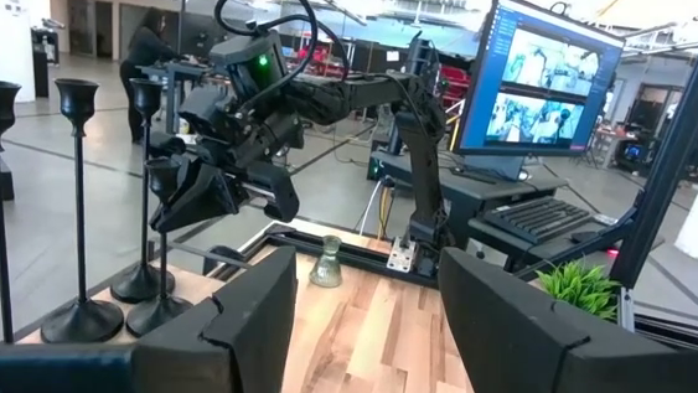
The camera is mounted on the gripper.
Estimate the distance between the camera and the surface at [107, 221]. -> 2.20 metres
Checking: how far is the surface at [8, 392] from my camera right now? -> 0.04 metres
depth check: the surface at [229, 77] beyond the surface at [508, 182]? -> no
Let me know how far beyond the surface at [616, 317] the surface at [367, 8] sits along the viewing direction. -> 3.44 metres
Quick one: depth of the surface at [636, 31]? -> 3.79 metres
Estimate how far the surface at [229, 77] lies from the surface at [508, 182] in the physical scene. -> 1.04 metres
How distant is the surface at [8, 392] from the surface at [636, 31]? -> 4.88 metres
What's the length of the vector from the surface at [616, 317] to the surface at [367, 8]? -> 4.08 metres
